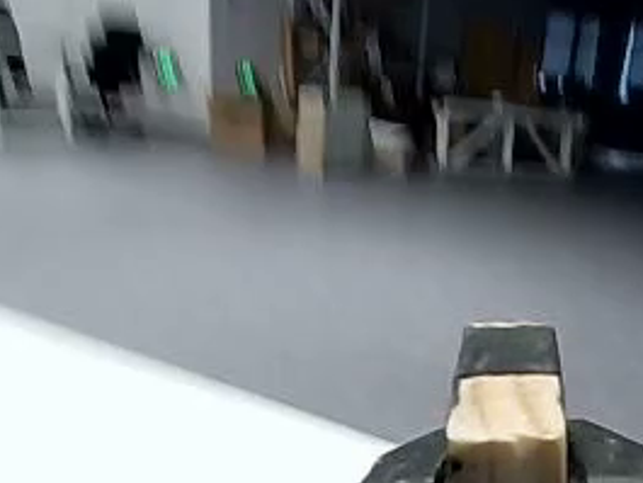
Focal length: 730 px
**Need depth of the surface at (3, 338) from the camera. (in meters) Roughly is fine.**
0.60 m.

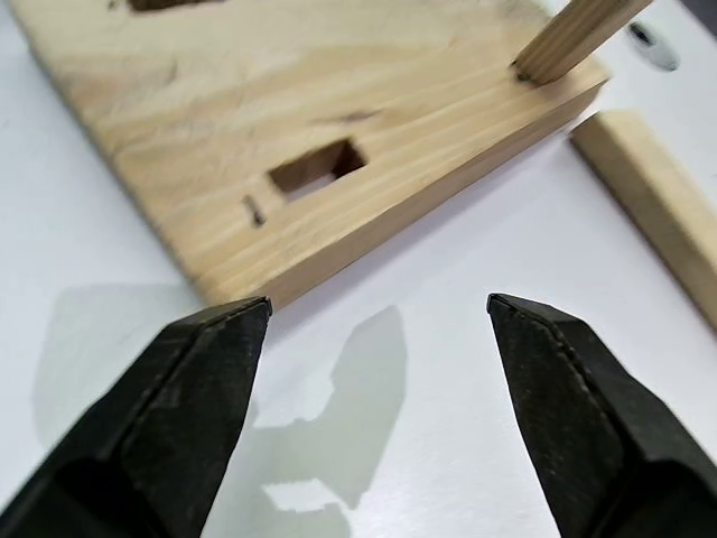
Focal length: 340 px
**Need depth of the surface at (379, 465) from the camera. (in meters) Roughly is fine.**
0.11 m.

